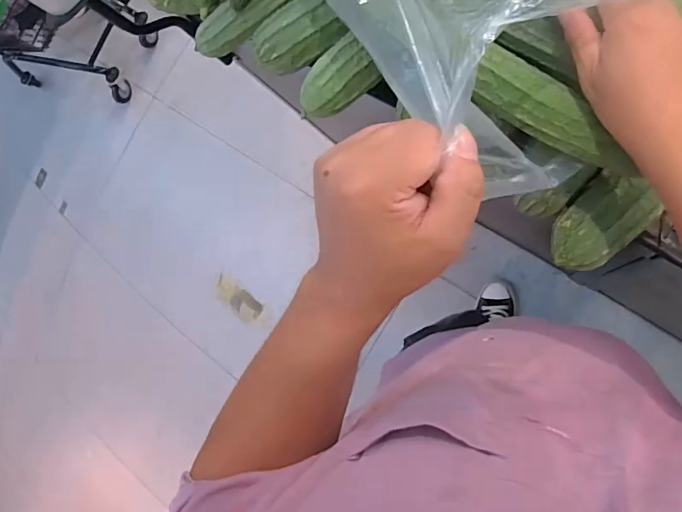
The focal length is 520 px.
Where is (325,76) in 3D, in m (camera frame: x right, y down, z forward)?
(-0.018, -0.163, 0.461)

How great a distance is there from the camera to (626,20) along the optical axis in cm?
25.0

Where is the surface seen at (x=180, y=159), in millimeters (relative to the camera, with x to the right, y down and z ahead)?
(-540, -315, 1663)

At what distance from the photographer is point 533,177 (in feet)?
1.016

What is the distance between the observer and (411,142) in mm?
236

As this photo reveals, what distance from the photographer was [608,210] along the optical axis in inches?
14.60

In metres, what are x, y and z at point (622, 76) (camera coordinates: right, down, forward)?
(0.159, -0.105, 0.256)

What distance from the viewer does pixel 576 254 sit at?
381 millimetres

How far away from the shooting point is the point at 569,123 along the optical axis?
30.8cm

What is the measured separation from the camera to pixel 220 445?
1.094ft

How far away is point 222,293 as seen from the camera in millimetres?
1559

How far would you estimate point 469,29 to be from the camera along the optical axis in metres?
0.226
